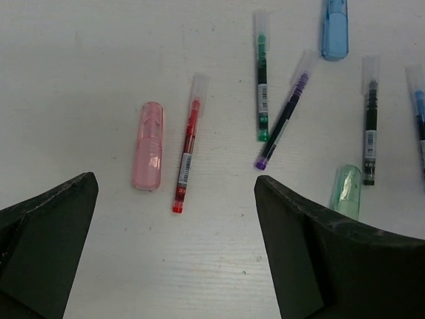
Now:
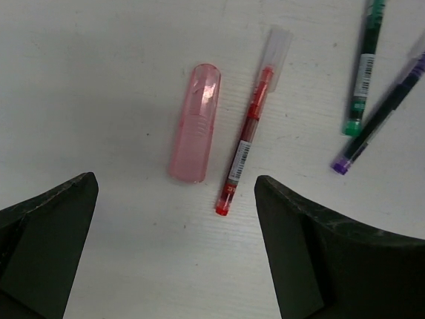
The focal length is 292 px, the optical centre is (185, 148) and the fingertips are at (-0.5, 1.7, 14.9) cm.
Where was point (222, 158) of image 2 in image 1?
[172, 168]
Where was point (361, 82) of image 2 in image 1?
[261, 103]
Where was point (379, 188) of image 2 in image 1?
[292, 177]
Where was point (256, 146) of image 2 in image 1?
[196, 157]
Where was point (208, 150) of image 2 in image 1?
[160, 163]
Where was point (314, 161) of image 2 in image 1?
[241, 163]
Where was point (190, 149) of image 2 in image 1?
[147, 163]
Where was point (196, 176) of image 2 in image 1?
[154, 183]
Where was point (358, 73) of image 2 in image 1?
[258, 97]
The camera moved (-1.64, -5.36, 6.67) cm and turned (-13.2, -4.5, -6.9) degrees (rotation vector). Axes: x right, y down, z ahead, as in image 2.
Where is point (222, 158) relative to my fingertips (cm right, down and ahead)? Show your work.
Match in image 1: (172, 168)
Lens distortion: small
Without the rotation = (172, 168) rotated by (13.2, 4.5, 6.9) degrees = (197, 100)
Disparity in y = 100 - 158 = -58 px
Pixels from centre = 100 - 148 = -48 px
Depth = (focal length * move down - pixels from centre * move ahead) / disparity = (292 * (-5.36) - (-48) * 6.67) / (-58) = (-1565.12 - (-320.16)) / (-58) = -1244.96 / (-58) = 21.5 cm
Right of the camera = (x - centre x) * depth / focal length = (222 - 185) * 21.5 / 292 = 2.7 cm
Down from the camera = (y - centre y) * depth / focal length = (158 - 148) * 21.5 / 292 = 0.7 cm
From the fingertips = (right, down, depth) - fingertips = (2.7, 0.7, 21.5) - (-0.5, 1.7, 14.9) = (3.2, -1.0, 6.6) cm
Between the fingers? no
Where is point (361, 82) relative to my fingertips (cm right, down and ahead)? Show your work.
Match in image 1: (261, 103)
Lens distortion: small
Without the rotation = (261, 103) rotated by (13.2, 4.5, 6.9) degrees = (301, 40)
Disparity in x = 301 - 361 = -60 px
Pixels from centre = 301 - 185 = 116 px
Depth = (focal length * move right - pixels from centre * move ahead) / disparity = (292 * (-1.64) - 116 * 6.67) / (-60) = (-478.88 - 773.72) / (-60) = -1252.6 / (-60) = 20.9 cm
Right of the camera ≈ 12.8 cm
Down from the camera ≈ -4.7 cm
From the fingertips = (right, down, depth) - fingertips = (12.8, -4.7, 20.9) - (-0.5, 1.7, 14.9) = (13.3, -6.4, 6.0) cm
Between the fingers? no
